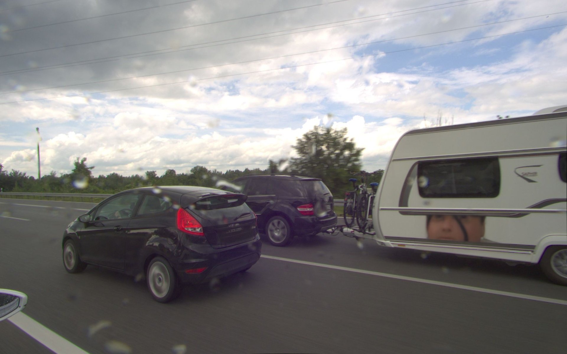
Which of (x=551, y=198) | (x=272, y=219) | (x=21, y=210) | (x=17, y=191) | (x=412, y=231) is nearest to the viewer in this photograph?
(x=272, y=219)

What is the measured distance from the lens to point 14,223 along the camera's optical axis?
1172 cm

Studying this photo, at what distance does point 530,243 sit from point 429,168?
70.5 inches

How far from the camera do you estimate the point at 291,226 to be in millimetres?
3383

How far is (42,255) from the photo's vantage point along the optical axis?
621 centimetres

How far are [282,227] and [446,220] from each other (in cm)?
331

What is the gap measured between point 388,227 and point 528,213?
7.81ft

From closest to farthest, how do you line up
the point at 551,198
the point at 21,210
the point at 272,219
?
the point at 272,219, the point at 551,198, the point at 21,210

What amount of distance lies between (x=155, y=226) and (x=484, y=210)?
200 inches

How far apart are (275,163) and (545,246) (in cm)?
2190

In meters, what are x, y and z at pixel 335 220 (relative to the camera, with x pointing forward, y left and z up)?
(6.38, -1.14, -0.81)

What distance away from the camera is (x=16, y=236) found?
863 cm

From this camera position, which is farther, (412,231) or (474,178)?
(412,231)

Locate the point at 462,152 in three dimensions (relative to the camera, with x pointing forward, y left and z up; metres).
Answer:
(4.92, -3.04, 0.48)

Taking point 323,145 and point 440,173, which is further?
point 323,145

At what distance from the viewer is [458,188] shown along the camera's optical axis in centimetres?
495

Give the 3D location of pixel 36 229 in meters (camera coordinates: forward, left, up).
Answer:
(10.00, 8.54, -1.57)

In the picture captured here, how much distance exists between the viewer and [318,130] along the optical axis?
2005 centimetres

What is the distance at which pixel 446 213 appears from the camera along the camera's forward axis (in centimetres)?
502

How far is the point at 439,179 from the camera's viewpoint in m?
5.11

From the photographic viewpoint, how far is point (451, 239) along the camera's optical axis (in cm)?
495

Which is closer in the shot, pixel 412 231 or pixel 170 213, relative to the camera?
pixel 170 213

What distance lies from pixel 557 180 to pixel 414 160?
1.96m
